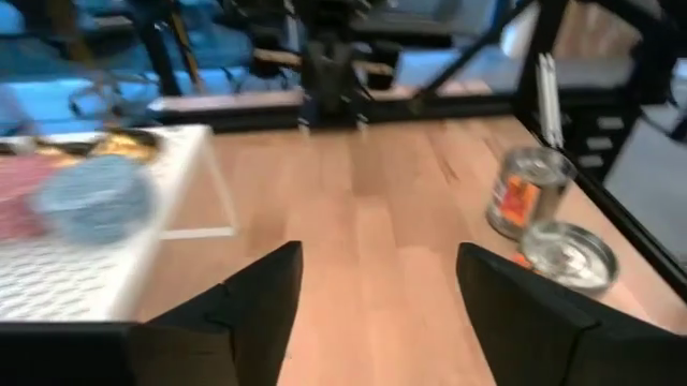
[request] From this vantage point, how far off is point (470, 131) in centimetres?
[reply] 63.3
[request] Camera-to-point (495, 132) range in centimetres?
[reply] 62.7
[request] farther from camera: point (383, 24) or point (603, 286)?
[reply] point (383, 24)
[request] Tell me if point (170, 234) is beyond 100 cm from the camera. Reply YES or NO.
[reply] NO
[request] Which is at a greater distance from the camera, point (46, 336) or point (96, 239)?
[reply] point (96, 239)
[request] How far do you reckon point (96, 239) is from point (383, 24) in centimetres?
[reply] 92.6
